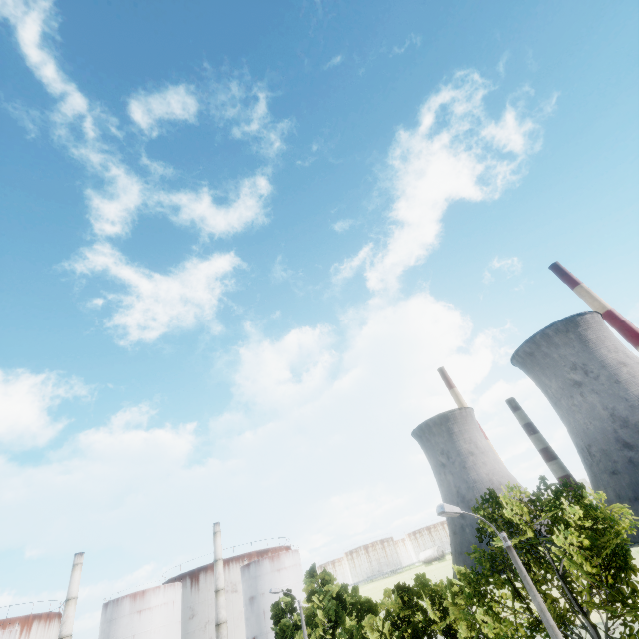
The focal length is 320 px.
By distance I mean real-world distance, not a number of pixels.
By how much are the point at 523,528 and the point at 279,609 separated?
38.1 m

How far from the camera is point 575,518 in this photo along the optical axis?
1488 centimetres

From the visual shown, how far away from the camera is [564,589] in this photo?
51.9 ft

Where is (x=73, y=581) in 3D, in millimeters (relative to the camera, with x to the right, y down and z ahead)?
(-42776, 45553, 55531)

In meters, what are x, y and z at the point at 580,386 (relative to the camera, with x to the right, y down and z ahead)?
(60.98, 15.74, 74.62)

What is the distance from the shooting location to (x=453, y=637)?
2219 cm

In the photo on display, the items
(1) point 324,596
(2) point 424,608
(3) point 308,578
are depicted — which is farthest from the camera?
(3) point 308,578

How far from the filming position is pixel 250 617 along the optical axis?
6244 centimetres

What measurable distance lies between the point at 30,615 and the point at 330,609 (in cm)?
9962

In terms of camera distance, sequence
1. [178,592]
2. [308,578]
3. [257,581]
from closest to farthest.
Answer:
[308,578], [178,592], [257,581]

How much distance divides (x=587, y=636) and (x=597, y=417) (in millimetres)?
56706

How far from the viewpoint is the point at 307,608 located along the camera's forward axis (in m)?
30.8

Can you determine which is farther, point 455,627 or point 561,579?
point 455,627

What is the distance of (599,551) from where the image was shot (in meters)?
13.0

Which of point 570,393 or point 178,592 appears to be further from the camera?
point 570,393

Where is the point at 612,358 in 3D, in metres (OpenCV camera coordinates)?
(67.53, 9.09, 73.62)

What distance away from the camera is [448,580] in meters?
20.8

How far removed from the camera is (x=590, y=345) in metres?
76.4

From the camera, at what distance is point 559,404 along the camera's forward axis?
79.4 metres

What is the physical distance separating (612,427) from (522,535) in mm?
74905

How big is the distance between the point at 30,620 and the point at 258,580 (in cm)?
6349

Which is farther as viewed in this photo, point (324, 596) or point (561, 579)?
point (324, 596)

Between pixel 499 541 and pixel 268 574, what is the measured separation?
221ft
